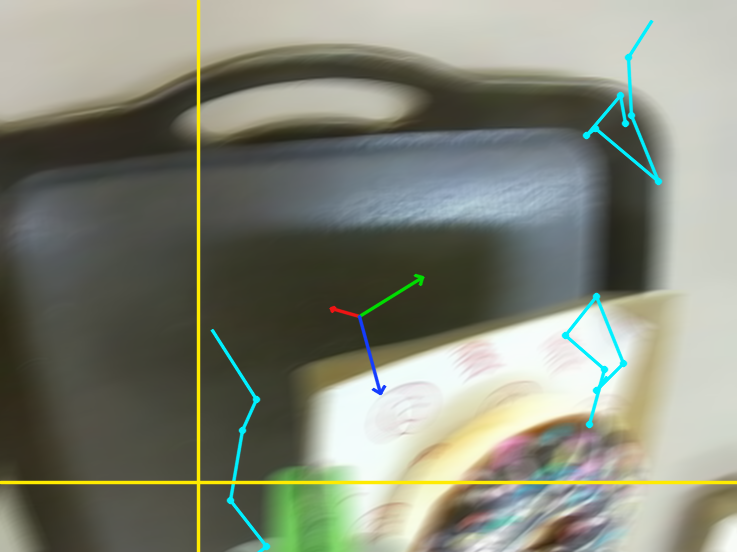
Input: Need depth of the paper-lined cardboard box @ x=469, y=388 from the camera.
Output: Roughly 17 cm from the viewpoint.
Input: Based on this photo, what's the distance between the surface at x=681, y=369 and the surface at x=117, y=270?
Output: Around 29 cm, point to point.
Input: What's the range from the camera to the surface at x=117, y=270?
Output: Its depth is about 23 cm.
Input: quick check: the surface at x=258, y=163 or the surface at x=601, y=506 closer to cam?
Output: Looks like the surface at x=601, y=506.
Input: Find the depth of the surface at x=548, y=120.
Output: Depth: 24 cm.
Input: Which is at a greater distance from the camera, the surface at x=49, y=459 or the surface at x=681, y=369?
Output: That's the surface at x=681, y=369.
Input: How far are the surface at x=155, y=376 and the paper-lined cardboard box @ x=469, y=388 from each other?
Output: Approximately 14 cm.
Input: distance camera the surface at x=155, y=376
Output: Looks like 24 cm.
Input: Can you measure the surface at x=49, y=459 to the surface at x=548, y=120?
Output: About 26 cm apart.
